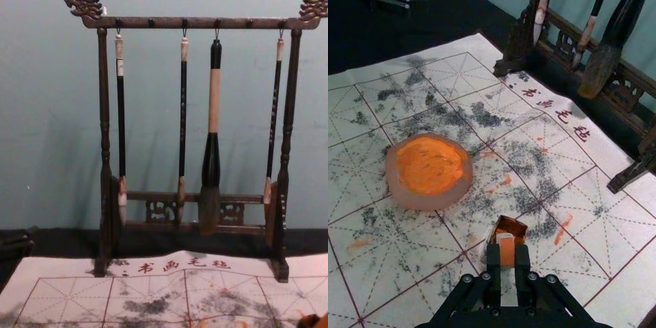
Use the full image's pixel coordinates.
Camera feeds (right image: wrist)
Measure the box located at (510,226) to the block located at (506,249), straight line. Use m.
around 0.085 meters

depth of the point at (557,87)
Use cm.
around 43.0 centimeters

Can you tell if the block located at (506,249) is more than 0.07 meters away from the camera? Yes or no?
yes

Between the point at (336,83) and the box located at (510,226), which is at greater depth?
the point at (336,83)

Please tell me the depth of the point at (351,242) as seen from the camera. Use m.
around 0.258 meters

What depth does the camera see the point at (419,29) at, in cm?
around 50.9 centimeters

